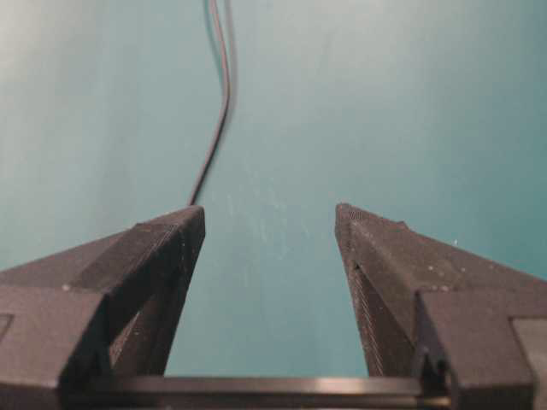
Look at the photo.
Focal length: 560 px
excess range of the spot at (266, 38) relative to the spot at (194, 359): 118 mm
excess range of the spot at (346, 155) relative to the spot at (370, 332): 204 mm
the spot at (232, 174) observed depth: 320 mm
